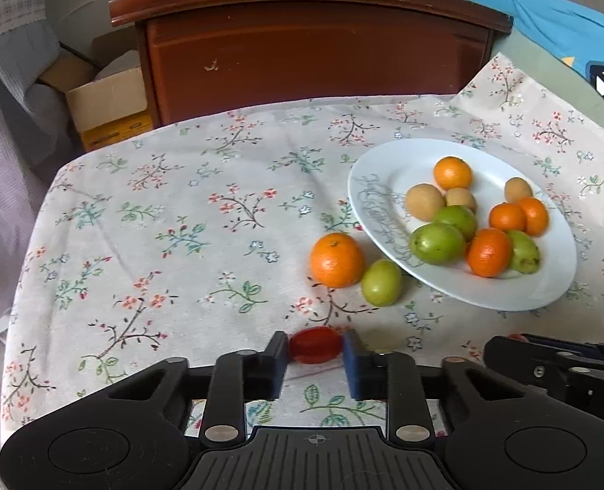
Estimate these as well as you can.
What's the straight distance from the spot at [216, 216] over to the spot at [447, 166], in cm? Number only. Answer: 19.0
How far is the spot at [428, 56] from me, looking through this camera, in cm? Number only. Answer: 35.0
How far is the spot at [240, 114] from where the picture was taken, in cm? Number only. Answer: 34.2
Please estimate how far the spot at [396, 212] lies from the spot at [240, 114]. Report lengths in cm. Number only. Answer: 21.4
